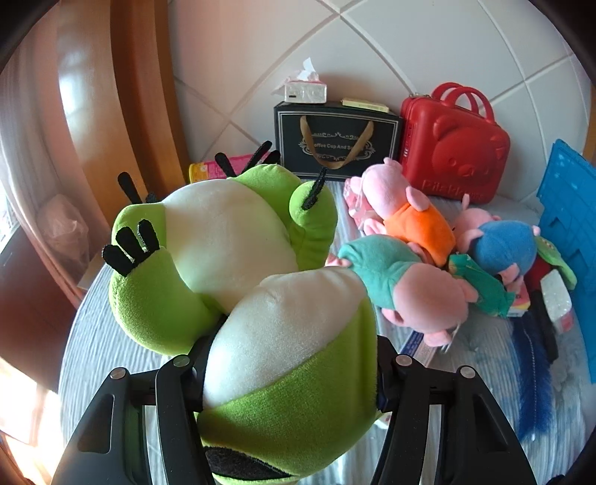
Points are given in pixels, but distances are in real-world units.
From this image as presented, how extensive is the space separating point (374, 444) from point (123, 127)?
80.4cm

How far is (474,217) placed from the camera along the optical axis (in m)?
0.29

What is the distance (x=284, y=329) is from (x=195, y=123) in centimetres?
70.8

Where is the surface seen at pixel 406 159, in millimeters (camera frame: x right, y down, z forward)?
(254, -215, 441)

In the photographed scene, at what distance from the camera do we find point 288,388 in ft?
0.20

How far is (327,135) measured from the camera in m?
0.45

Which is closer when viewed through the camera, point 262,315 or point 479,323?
point 262,315

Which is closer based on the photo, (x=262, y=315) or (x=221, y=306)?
(x=262, y=315)

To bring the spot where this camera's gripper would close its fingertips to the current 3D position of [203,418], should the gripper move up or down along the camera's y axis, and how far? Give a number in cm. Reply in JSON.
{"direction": "down", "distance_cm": 1.8}

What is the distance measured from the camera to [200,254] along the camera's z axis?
0.11m

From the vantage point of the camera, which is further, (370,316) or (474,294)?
(474,294)

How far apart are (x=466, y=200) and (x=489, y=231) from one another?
0.324ft

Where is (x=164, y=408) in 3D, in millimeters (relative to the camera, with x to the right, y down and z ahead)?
(-38, 45, 48)

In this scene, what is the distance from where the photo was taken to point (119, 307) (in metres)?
0.07

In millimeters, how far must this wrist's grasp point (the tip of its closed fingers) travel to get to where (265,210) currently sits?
64

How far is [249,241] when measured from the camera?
0.391 feet

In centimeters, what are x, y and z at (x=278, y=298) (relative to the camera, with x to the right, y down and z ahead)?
(-0.6, 1.5, 8.1)

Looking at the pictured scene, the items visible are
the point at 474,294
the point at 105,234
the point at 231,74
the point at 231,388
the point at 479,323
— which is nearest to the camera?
the point at 231,388

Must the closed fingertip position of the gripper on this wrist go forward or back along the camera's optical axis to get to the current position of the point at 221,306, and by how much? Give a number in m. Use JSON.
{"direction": "back", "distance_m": 0.023}

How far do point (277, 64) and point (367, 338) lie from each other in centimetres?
62.3

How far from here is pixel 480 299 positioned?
0.20 meters

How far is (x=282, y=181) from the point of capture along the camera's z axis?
5.79 inches

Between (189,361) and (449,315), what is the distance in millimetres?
228

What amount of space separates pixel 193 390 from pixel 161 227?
0.09 meters

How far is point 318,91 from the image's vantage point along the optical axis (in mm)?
384

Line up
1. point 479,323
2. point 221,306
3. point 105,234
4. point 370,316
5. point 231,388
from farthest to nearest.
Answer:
point 105,234
point 479,323
point 221,306
point 370,316
point 231,388

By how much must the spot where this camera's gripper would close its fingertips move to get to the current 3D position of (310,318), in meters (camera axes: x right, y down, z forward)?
(0.006, -0.013, -0.055)
